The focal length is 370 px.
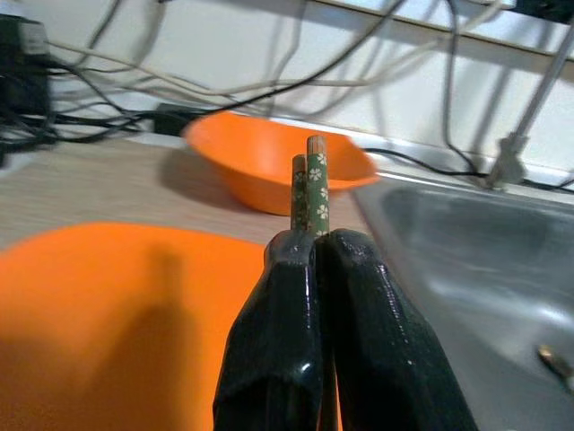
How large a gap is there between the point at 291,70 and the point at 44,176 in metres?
0.352

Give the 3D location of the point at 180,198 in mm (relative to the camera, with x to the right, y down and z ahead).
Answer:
(-103, -17, 341)

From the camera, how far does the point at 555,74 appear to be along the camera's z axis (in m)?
0.500

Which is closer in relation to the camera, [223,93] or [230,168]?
[230,168]

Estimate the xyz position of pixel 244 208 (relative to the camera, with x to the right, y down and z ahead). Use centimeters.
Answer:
(-4.4, -0.7, 34.8)

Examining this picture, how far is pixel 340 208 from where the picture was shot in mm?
400

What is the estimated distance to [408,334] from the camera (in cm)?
6.1

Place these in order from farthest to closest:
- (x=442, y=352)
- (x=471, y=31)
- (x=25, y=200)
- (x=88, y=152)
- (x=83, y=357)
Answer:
(x=471, y=31), (x=88, y=152), (x=25, y=200), (x=83, y=357), (x=442, y=352)

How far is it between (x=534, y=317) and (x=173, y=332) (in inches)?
25.16

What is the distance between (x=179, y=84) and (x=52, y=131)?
18.9 centimetres

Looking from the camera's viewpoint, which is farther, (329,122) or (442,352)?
(329,122)

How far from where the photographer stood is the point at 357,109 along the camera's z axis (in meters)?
0.577

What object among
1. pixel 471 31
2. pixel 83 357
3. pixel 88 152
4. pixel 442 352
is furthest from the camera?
pixel 471 31

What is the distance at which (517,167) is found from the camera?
20.85 inches

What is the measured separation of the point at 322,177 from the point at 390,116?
51.3 centimetres

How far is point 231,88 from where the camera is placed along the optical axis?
1.762ft

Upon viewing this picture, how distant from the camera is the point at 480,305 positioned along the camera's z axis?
0.602 metres

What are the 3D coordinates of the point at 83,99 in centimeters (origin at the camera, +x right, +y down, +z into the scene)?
(-29.4, -16.8, 51.2)

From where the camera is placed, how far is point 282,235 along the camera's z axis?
92 millimetres

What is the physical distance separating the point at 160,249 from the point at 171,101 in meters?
0.363

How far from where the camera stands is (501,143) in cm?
52.3

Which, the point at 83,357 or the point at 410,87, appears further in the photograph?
the point at 410,87

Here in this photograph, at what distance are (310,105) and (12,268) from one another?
0.462 metres
